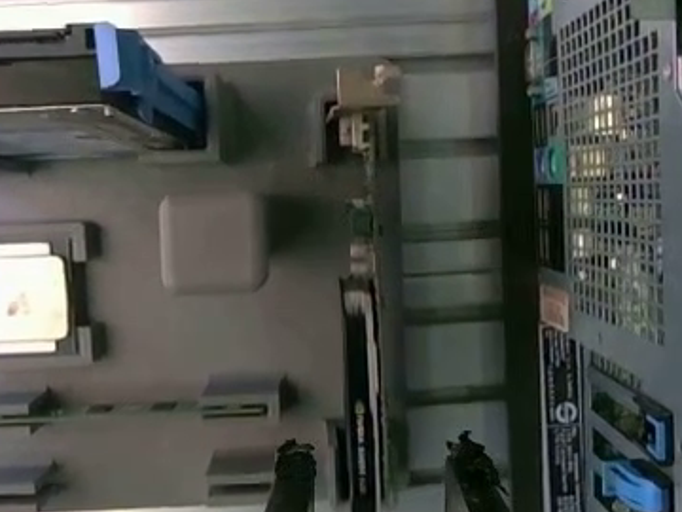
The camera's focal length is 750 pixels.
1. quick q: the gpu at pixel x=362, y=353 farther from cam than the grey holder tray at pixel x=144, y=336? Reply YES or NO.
NO.
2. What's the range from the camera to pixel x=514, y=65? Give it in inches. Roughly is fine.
13 in.
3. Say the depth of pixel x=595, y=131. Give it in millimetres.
264 mm.
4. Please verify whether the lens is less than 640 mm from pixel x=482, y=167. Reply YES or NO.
YES.
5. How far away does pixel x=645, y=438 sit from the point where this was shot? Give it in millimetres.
232 mm.
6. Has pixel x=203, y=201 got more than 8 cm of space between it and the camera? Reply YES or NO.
YES.
